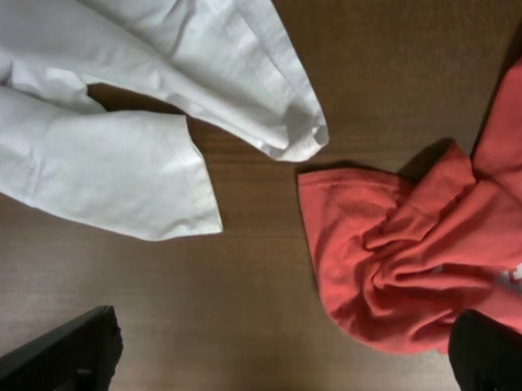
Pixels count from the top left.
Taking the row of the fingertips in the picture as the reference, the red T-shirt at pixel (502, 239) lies above it.
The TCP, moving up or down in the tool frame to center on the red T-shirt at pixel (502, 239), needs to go 8.8 cm down.
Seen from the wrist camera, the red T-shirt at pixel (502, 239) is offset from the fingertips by 18.6 cm to the right.
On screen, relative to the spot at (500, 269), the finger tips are lower.
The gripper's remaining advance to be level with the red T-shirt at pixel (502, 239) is 19.0 cm.
